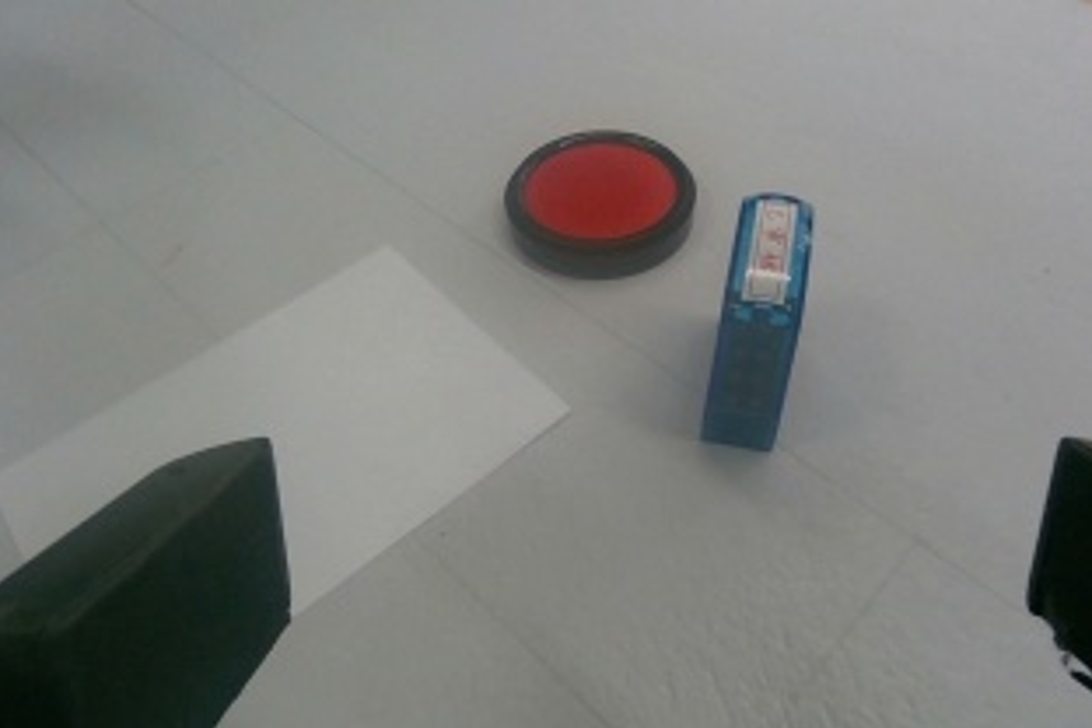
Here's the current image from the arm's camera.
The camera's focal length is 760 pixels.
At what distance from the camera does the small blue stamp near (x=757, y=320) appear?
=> Approx. 18.3 cm.
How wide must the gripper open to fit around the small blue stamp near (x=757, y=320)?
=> Approx. 1.8 cm.
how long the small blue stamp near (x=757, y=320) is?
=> Approx. 7.1 cm.
